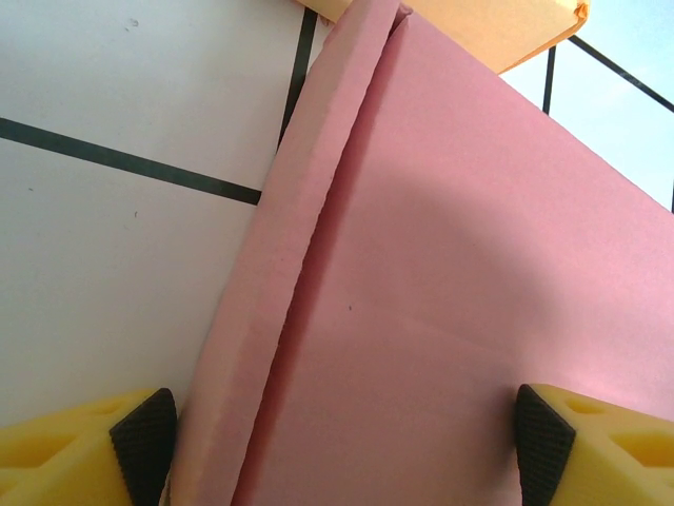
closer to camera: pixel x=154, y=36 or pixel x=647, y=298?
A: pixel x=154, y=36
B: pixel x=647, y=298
A
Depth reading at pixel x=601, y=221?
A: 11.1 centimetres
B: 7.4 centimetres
A
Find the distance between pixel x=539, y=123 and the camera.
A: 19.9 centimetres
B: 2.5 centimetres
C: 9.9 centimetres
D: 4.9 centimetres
C
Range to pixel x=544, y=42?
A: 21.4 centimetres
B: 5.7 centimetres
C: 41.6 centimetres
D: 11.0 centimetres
D
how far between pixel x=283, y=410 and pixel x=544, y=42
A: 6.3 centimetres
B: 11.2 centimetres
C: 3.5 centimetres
B
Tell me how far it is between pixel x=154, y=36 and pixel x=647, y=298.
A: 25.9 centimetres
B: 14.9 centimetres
B
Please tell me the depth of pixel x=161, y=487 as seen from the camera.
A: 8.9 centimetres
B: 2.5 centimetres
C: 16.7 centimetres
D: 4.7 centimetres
A
